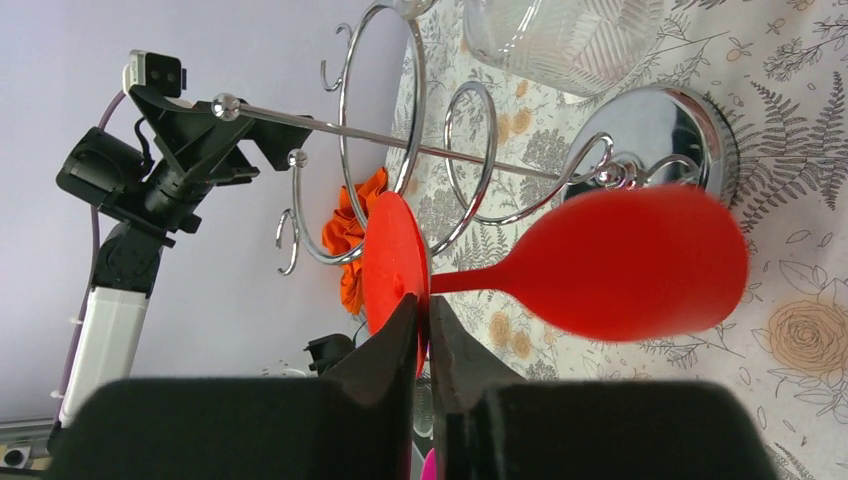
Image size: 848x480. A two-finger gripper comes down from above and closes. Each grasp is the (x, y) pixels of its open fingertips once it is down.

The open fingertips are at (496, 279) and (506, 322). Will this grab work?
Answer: No

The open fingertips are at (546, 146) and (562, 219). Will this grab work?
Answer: No

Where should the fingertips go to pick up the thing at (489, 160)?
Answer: [[497, 203], [508, 240]]

